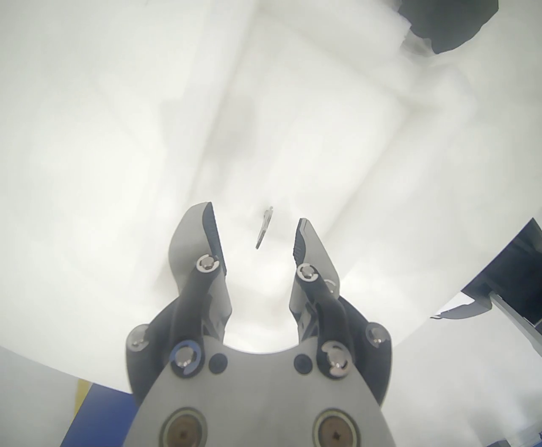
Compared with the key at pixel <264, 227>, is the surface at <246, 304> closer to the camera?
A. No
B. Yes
A
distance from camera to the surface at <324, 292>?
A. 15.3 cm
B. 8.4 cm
B
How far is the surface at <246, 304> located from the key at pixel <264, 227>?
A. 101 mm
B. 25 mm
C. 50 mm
A
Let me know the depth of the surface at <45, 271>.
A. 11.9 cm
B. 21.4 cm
B
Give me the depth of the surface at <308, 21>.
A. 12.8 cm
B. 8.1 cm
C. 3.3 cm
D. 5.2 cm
A
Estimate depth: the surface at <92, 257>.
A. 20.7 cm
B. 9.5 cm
A
